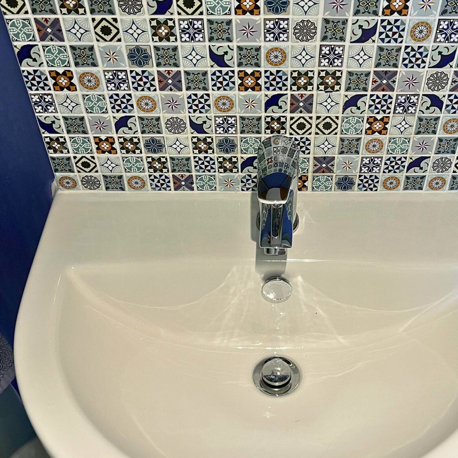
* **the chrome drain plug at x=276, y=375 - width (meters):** 0.058
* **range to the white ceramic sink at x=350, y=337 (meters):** 1.065
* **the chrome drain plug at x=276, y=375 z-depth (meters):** 1.040
